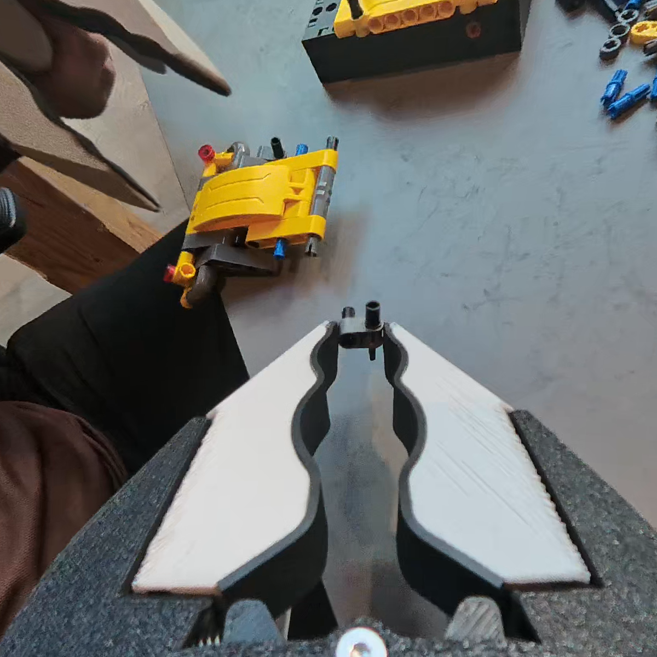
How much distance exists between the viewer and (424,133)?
0.21m

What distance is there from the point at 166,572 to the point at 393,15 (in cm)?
22.9

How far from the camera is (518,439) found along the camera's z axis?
0.08m

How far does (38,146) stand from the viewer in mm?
220

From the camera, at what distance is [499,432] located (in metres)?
0.09

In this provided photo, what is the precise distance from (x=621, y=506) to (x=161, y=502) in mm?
79

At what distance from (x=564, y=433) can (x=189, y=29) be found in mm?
369

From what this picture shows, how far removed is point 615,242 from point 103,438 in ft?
1.17

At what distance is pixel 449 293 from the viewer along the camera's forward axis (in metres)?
0.17

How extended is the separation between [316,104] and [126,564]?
0.805 ft

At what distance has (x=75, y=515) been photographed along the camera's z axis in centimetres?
27.2

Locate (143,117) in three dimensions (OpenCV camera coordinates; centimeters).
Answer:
(-73.8, -84.3, 198.7)

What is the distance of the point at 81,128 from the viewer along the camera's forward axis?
1934 mm

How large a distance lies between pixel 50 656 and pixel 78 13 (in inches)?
10.04

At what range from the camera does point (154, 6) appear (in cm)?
22.1

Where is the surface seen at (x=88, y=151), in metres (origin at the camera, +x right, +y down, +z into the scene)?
(-0.107, -0.078, 0.221)

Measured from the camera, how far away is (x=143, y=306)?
40.0 centimetres

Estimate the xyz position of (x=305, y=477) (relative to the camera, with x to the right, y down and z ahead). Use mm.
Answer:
(-4, 28, 78)
